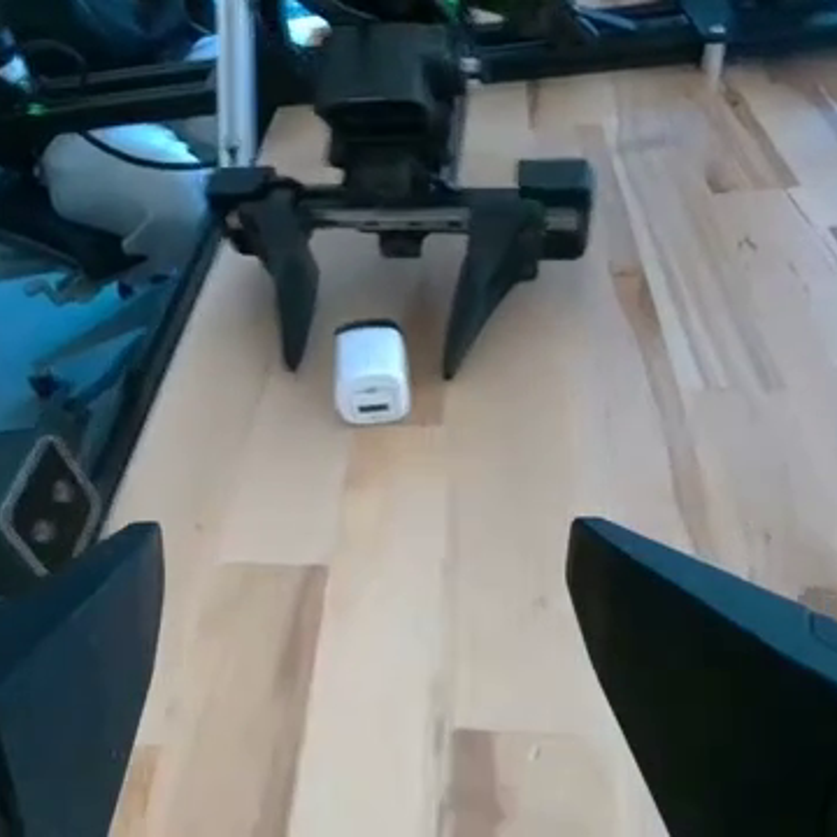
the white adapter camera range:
30 cm
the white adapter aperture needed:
3 cm
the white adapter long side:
4 cm
